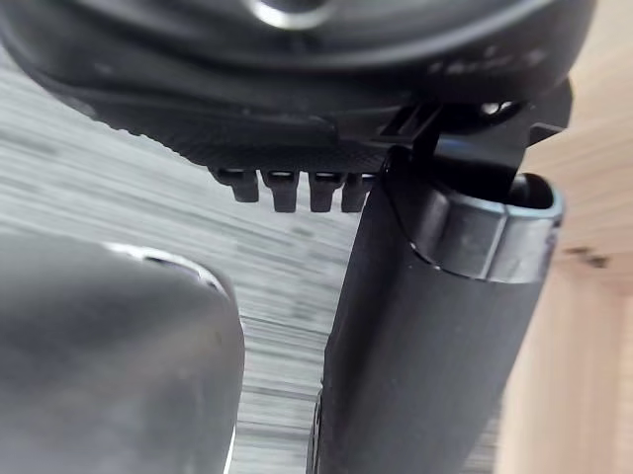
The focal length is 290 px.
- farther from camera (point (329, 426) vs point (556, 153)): Point (556, 153).
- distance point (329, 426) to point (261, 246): 56 centimeters.
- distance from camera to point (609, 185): 51 centimeters.
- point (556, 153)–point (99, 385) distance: 66 centimeters.
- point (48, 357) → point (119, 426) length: 5 centimeters.
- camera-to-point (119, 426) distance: 13 centimeters.
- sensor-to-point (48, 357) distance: 14 centimeters.
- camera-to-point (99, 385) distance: 14 centimeters.
